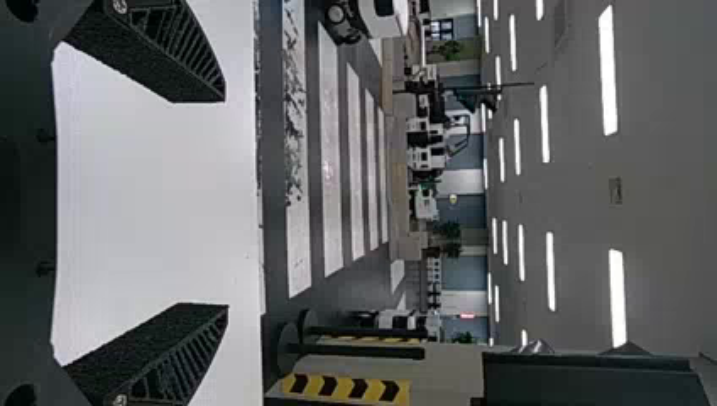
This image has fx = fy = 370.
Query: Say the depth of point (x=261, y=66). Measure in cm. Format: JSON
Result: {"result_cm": 215.6}
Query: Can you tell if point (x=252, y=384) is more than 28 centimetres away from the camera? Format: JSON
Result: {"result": true}
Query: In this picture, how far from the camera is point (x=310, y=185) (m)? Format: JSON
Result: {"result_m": 2.870}
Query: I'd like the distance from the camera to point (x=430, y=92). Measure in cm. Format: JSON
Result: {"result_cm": 857.3}
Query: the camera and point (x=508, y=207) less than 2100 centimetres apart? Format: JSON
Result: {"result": true}
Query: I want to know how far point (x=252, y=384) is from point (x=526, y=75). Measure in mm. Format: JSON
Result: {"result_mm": 7641}
